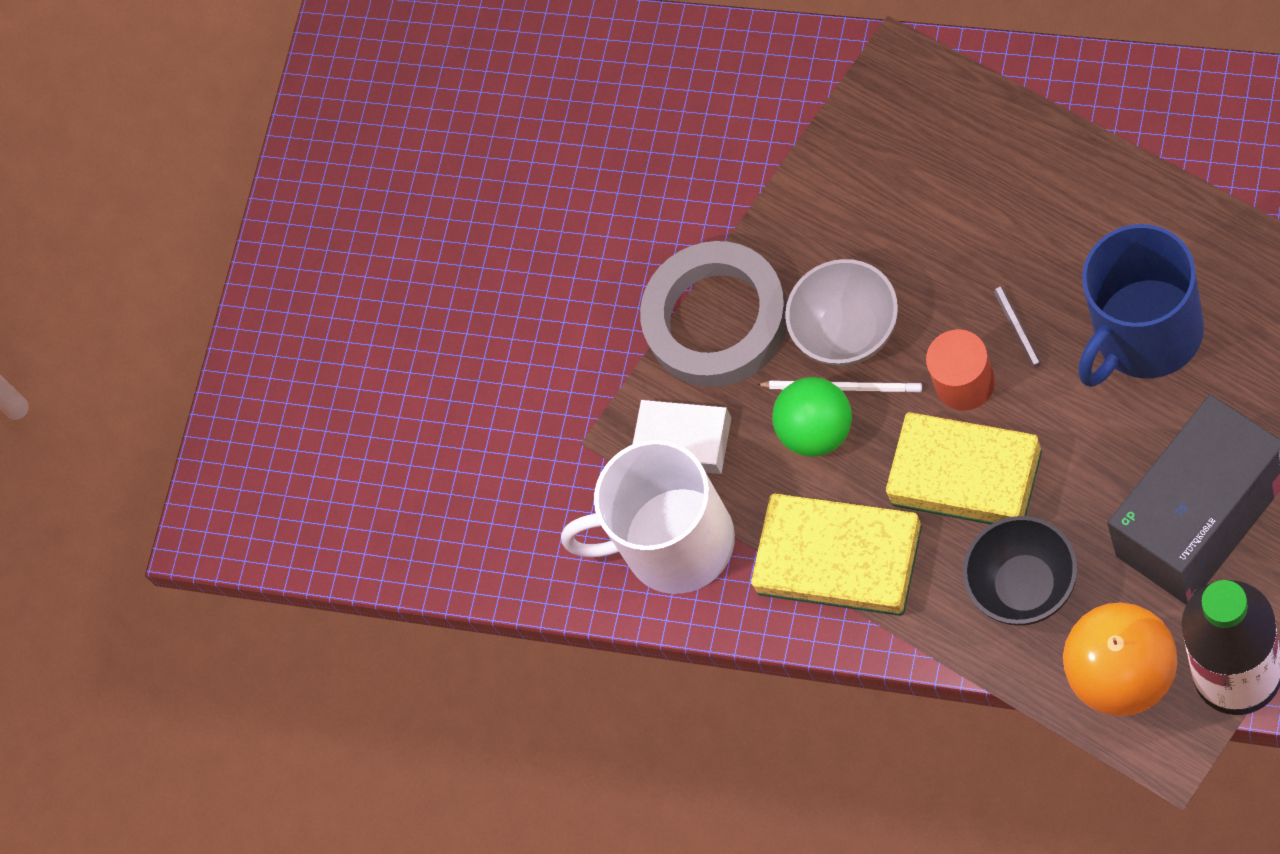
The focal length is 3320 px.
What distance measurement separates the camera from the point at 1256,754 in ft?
10.692

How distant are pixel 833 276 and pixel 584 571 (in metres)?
0.298

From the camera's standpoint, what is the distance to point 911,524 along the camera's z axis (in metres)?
2.475

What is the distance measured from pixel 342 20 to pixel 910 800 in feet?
3.391

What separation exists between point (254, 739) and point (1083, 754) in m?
0.870

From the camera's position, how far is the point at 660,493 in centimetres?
255.1

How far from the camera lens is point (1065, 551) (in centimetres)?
244.3

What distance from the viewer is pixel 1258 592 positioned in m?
2.302

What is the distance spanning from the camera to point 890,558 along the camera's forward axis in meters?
2.469

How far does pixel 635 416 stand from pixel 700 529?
0.566 ft

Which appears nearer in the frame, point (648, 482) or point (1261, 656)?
point (1261, 656)

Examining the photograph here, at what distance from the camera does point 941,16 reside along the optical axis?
11.930 ft

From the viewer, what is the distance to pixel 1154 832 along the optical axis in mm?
3253

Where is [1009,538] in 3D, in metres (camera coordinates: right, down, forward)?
(0.274, 0.083, 2.465)

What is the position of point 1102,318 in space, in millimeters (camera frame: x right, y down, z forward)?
(338, -79, 2428)

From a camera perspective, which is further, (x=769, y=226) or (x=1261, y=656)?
(x=769, y=226)

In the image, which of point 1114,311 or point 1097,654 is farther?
point 1114,311
